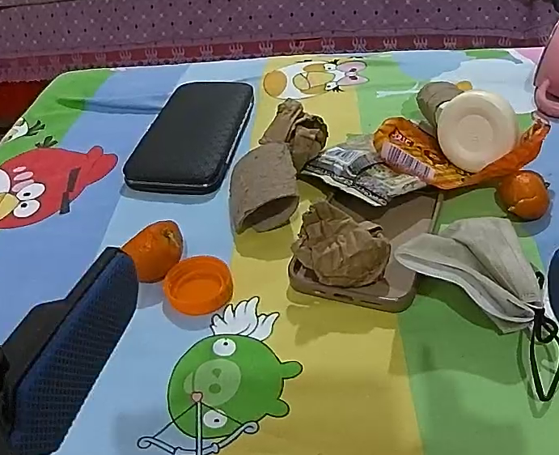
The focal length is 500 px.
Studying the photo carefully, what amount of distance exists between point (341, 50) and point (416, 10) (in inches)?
8.13

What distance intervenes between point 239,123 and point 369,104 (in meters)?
0.123

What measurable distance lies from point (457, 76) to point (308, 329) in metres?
0.334

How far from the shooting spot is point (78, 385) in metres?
0.091

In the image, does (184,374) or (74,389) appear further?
(184,374)

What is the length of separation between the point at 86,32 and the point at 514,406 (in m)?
1.294

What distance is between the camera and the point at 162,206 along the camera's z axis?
364 millimetres

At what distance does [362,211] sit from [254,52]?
0.945 metres

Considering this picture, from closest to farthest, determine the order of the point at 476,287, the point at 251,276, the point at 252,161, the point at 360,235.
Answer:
1. the point at 476,287
2. the point at 360,235
3. the point at 251,276
4. the point at 252,161

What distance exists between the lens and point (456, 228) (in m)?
0.277

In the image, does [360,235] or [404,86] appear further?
[404,86]

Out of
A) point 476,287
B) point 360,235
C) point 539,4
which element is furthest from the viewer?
point 539,4

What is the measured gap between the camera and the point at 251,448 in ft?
0.722

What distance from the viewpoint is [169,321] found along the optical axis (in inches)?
11.14

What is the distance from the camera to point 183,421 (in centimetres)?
23.4

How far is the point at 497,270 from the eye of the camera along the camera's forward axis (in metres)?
0.250

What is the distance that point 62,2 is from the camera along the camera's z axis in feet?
3.734

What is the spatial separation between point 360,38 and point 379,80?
0.721m

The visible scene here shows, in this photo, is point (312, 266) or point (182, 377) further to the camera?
point (312, 266)

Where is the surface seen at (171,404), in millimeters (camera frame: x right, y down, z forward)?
(-56, 92, 241)

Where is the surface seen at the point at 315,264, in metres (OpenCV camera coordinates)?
(0.019, 0.020, 0.268)

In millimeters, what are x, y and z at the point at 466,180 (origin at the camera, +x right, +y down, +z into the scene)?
(128, -30, 328)

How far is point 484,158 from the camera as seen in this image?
330 millimetres
